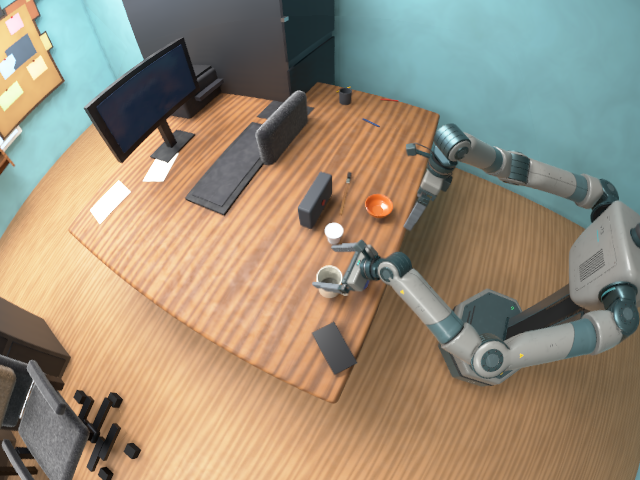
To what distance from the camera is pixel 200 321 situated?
3.307ft

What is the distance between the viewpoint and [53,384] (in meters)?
0.960

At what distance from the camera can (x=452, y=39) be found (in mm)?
1464

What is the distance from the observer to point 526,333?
0.557 m

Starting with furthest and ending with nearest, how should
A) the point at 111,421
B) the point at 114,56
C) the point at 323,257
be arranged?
the point at 114,56 > the point at 111,421 > the point at 323,257

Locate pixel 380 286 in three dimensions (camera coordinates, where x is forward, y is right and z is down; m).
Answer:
(1.065, 0.231, 0.177)

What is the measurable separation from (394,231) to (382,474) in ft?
4.566

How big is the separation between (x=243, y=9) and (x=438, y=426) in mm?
2658

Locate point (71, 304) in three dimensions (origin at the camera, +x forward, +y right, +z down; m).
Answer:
(1.777, -2.159, 0.560)

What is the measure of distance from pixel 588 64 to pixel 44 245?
16.577ft

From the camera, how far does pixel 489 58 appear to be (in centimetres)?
143.8

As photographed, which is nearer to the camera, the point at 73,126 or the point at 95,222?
the point at 95,222

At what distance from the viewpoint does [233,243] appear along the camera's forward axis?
1178 millimetres

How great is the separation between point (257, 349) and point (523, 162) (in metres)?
1.075

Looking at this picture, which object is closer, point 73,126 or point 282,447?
point 282,447

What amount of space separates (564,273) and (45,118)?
623.9 centimetres

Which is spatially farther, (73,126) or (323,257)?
(73,126)

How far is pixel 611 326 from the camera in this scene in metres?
0.425

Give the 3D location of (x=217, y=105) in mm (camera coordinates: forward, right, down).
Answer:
(1735, -707, -927)

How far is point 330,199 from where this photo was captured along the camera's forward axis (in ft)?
4.196

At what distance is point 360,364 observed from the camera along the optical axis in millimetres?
1591

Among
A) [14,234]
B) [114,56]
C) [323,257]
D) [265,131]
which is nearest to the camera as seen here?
[323,257]

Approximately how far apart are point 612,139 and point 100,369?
4245 millimetres
